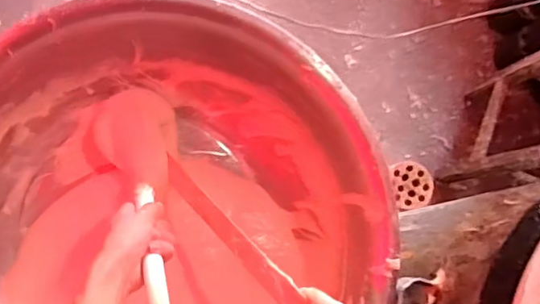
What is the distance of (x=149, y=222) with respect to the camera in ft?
1.629

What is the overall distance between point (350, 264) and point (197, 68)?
0.298 metres

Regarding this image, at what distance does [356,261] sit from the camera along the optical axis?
60.2 cm

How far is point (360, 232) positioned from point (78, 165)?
365 millimetres

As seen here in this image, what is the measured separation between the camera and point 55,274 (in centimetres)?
58.6

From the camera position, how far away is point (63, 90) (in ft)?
2.040

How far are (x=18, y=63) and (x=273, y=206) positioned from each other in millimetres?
364

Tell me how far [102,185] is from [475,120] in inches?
41.20

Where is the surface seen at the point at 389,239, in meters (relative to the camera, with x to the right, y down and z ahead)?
(0.120, 0.094, 0.573)

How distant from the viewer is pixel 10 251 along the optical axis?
0.627 meters

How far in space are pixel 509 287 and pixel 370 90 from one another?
3.161ft

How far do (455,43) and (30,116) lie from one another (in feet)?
3.782

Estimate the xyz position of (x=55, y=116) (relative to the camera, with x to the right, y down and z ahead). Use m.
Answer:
(-0.277, -0.047, 0.630)

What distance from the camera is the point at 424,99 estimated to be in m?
1.421

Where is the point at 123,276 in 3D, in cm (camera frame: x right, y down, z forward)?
(-13.4, 11.4, 44.5)

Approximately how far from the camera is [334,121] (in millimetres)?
587

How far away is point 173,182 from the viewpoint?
593 mm

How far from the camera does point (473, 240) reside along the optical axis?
0.585 m
